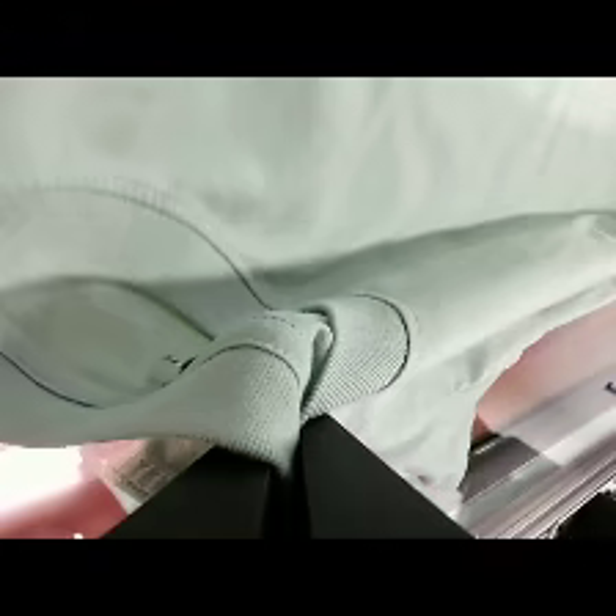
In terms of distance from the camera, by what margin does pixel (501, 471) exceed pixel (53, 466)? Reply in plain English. From the camera, pixel (501, 471) is more distant than pixel (53, 466) by 10.7 inches.
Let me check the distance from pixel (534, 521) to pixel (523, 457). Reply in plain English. Measured point to point, pixel (534, 521) and pixel (523, 457) are 4.2 inches apart.
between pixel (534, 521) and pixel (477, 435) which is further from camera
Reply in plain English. Checking pixel (534, 521) against pixel (477, 435), the farther from the camera turns out to be pixel (534, 521).
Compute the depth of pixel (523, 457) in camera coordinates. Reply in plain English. The photo places pixel (523, 457) at a depth of 21.6 inches.
